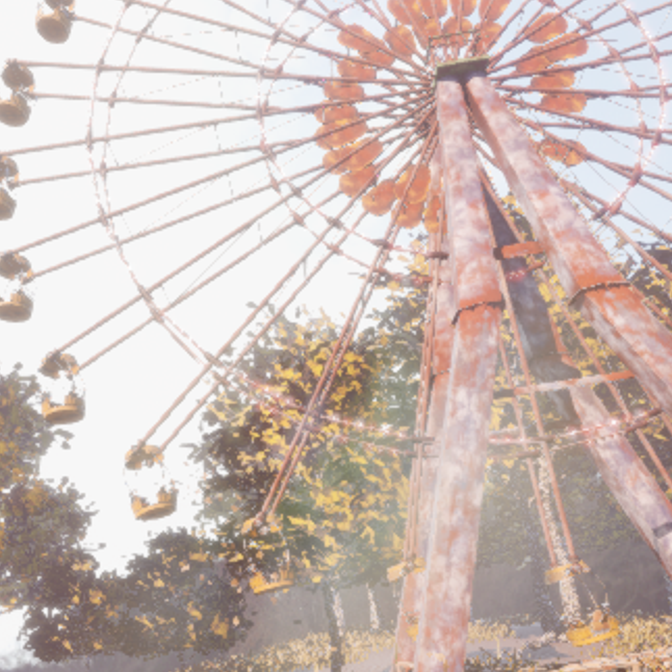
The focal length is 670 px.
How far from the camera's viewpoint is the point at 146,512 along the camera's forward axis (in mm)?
23693

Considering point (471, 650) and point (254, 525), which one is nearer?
point (254, 525)

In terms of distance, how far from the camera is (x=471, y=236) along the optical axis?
2580 centimetres

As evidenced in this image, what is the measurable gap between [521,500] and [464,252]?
128 ft

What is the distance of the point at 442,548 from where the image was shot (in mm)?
19817

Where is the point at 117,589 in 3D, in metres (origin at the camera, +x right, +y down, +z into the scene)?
(-16.98, 19.78, 48.10)

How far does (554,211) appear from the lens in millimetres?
26390

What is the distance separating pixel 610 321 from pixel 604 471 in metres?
8.00

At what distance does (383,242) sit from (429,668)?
54.3 feet

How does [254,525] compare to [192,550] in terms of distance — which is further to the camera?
[192,550]

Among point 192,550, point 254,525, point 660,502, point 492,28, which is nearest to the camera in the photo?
point 254,525

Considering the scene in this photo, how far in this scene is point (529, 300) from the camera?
101 ft

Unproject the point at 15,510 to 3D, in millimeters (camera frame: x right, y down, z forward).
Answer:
(-22756, 12456, 43910)

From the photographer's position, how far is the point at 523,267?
31362mm

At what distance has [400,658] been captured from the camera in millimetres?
25160

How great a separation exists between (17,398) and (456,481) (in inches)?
1496

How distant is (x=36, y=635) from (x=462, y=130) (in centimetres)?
4344

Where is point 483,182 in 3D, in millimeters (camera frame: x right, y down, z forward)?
(6469, -6676, 32115)

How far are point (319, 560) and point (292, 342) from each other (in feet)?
149

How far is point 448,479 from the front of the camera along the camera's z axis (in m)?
21.0

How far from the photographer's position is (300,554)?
3058 cm

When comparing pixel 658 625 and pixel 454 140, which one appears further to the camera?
pixel 658 625

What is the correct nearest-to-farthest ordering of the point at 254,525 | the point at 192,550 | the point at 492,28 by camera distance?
the point at 254,525 < the point at 192,550 < the point at 492,28
